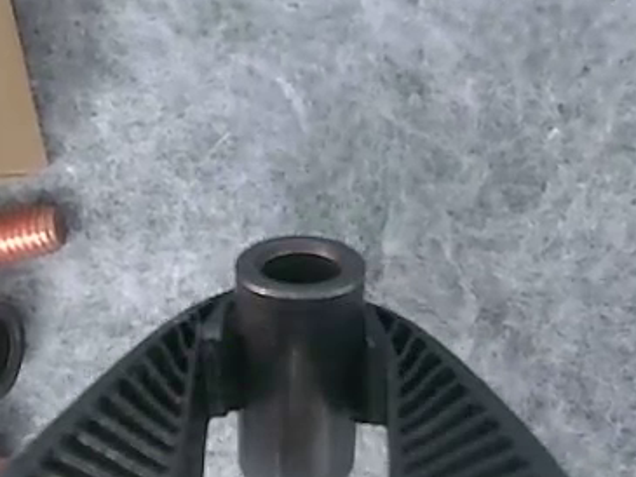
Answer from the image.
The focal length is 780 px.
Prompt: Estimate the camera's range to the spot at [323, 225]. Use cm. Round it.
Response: 15 cm

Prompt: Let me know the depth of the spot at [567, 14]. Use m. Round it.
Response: 0.15 m

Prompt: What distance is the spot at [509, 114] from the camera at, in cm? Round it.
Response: 15 cm

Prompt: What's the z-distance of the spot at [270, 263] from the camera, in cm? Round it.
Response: 12 cm

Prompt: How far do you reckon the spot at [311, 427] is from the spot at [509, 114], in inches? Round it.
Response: 3 in

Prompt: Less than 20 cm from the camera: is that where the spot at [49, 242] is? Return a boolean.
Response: true

